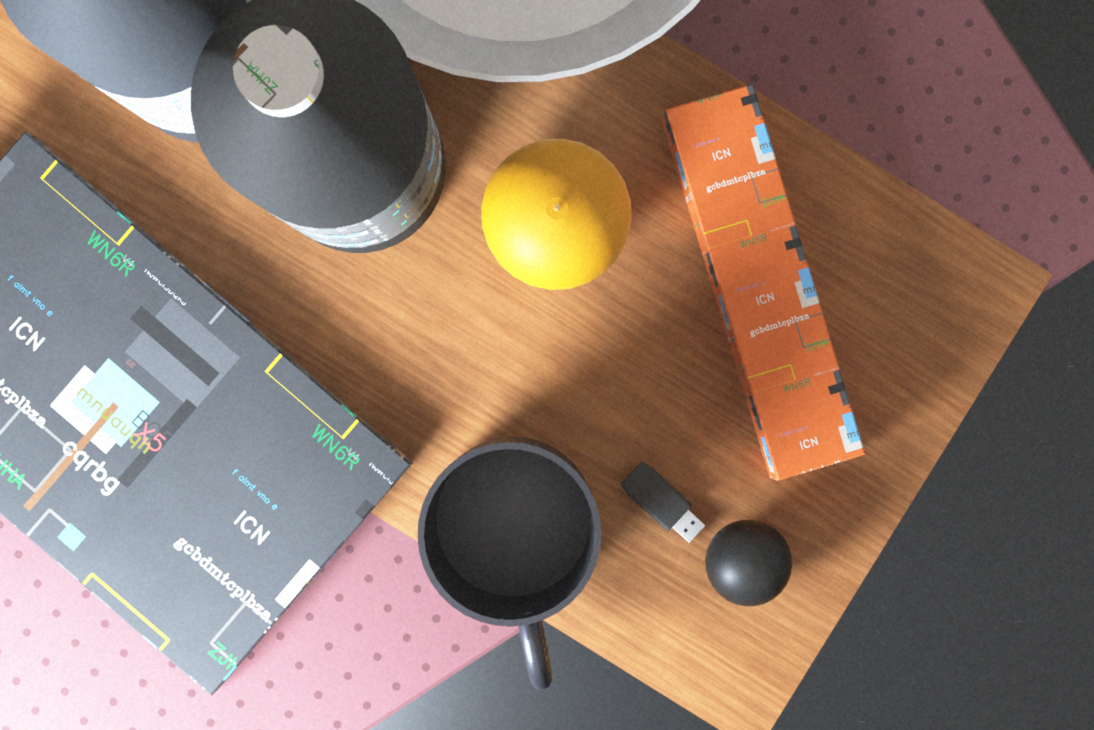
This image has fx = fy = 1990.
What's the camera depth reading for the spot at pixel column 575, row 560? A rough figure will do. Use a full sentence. The distance from the camera to the spot at pixel column 575, row 560 comes out to 1.00 m.
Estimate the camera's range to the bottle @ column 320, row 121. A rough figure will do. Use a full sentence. The bottle @ column 320, row 121 sits 0.73 m from the camera.
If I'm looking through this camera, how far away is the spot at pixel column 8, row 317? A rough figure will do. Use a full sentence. From the lens, the spot at pixel column 8, row 317 is about 0.99 m away.
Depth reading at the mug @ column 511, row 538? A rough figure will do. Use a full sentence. The depth of the mug @ column 511, row 538 is 1.00 m.
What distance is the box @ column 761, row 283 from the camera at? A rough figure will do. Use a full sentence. As far as I can tell, the box @ column 761, row 283 is 0.97 m from the camera.
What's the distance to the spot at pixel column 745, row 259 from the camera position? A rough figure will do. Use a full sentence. Relative to the camera, the spot at pixel column 745, row 259 sits at a depth of 0.97 m.
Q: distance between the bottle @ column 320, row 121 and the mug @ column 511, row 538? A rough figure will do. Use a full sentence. Going straight from the bottle @ column 320, row 121 to the mug @ column 511, row 538 covers 0.33 m.
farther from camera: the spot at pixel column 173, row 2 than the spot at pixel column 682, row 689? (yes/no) no
